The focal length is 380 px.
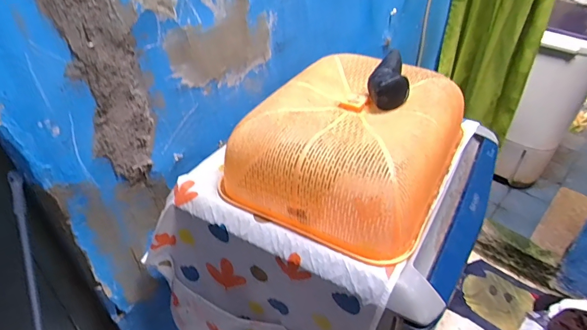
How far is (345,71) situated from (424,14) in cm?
85.0

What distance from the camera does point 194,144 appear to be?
0.826 meters

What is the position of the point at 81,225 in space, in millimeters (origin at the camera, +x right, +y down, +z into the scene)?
(-387, 110, 696)

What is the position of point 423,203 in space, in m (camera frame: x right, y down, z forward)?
(0.191, 0.057, 0.562)

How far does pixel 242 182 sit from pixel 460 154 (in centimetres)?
40.4

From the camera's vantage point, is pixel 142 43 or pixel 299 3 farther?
pixel 299 3

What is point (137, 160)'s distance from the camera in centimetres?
72.0

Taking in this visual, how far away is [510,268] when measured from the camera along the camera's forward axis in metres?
1.787

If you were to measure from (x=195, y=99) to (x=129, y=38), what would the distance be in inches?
7.25

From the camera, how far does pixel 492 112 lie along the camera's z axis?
1585 mm

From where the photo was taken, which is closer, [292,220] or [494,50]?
[292,220]

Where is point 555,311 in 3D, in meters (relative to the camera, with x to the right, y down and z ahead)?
(0.880, 0.493, 1.281)

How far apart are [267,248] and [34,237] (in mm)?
1339

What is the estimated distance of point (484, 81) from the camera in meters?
1.538

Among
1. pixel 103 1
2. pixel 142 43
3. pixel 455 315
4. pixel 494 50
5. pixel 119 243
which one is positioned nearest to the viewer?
pixel 103 1

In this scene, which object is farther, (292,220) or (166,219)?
(166,219)

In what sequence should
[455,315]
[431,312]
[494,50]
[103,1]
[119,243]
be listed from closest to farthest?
[431,312] → [103,1] → [119,243] → [494,50] → [455,315]

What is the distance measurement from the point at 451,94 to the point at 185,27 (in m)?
0.490

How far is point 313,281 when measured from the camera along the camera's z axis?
55.4 centimetres

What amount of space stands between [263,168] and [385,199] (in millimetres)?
182

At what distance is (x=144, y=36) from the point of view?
0.640 metres

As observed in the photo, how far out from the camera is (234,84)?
0.845 metres

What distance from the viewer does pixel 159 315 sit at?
95.9cm
